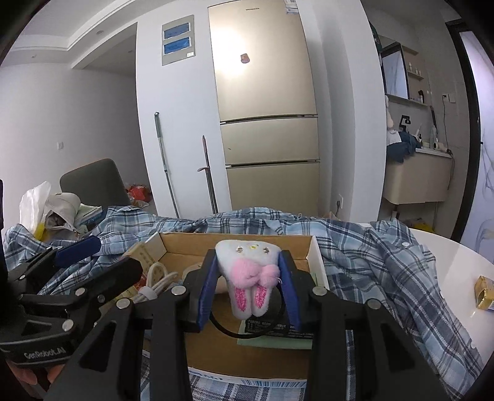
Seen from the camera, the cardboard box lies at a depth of 0.138 m.
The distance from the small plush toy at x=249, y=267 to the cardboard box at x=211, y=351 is 0.115 m.
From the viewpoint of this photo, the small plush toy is 0.099 m away.
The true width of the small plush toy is 0.030 m.
